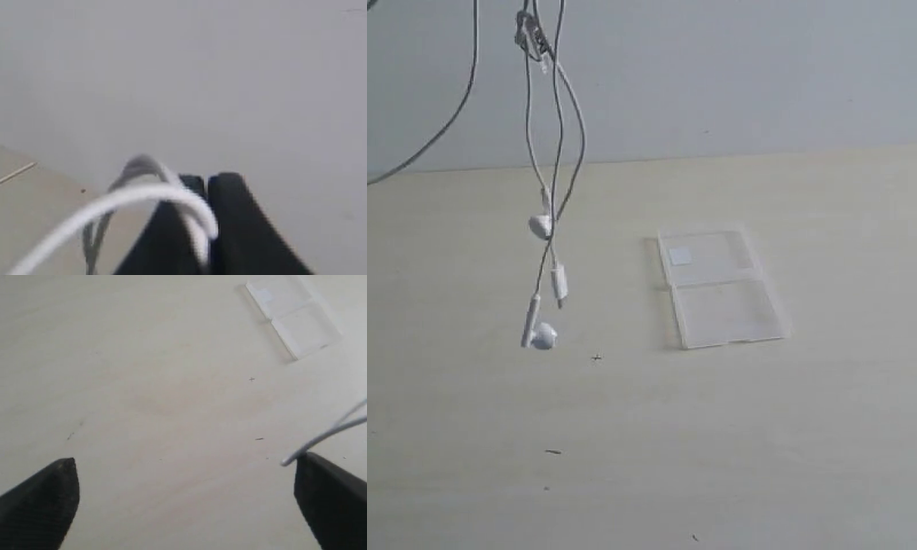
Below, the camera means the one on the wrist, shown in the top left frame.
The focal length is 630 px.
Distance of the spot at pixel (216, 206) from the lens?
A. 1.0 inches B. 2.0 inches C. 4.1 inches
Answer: C. 4.1 inches
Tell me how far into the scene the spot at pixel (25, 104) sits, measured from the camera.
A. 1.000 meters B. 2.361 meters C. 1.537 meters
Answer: A. 1.000 meters
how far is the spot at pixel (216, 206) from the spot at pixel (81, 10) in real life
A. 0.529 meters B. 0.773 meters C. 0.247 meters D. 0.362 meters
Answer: B. 0.773 meters
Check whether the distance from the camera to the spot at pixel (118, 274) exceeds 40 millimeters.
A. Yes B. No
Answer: A. Yes
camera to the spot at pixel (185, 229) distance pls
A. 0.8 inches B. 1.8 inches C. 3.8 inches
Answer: C. 3.8 inches
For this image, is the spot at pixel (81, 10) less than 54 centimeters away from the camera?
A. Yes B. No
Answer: B. No
